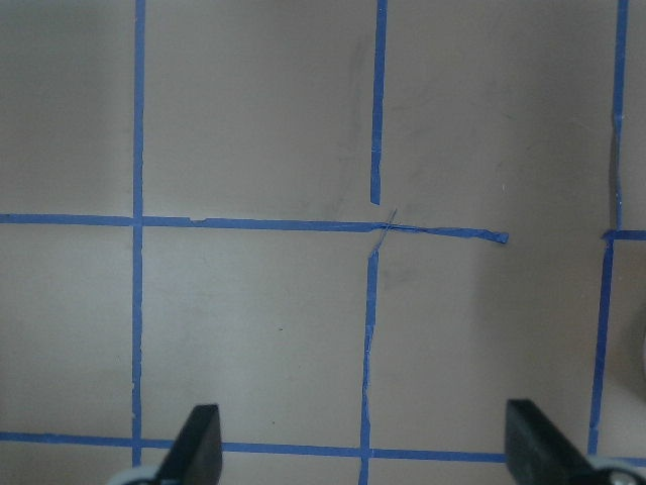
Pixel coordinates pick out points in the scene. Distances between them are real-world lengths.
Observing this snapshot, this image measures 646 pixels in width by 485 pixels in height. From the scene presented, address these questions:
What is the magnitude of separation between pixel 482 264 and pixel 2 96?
1.717 ft

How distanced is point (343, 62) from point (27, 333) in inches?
17.18

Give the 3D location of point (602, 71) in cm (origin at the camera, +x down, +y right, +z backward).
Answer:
(-17.1, 27.5, -46.3)

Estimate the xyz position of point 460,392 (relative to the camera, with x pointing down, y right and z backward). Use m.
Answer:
(0.155, 0.143, -0.490)

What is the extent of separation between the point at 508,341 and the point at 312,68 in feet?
1.12

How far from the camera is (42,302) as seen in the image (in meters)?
0.49

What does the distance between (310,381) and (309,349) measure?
0.114 feet

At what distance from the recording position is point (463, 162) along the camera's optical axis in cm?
47.3

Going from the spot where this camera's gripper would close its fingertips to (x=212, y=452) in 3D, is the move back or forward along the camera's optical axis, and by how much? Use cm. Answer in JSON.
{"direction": "back", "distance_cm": 2.4}

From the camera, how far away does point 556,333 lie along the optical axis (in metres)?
0.48

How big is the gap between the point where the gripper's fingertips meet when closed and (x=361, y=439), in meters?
0.37

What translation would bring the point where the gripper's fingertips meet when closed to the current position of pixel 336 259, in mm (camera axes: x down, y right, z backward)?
(-42, 0, -323)

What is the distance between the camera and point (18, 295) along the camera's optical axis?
1.624ft

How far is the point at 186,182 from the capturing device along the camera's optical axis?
482 mm

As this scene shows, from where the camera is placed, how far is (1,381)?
50.3 centimetres

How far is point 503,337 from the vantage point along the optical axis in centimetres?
48.5

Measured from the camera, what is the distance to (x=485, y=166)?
47.2 cm

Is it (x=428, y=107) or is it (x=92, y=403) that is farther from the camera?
(x=92, y=403)

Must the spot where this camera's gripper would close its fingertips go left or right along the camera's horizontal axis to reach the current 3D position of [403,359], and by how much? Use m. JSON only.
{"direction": "right", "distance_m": 0.070}

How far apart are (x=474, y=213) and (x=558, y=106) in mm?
134

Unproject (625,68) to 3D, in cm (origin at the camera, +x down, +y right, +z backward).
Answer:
(-17.4, 29.8, -46.2)

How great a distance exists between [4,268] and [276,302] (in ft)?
0.95

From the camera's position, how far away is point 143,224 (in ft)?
1.59
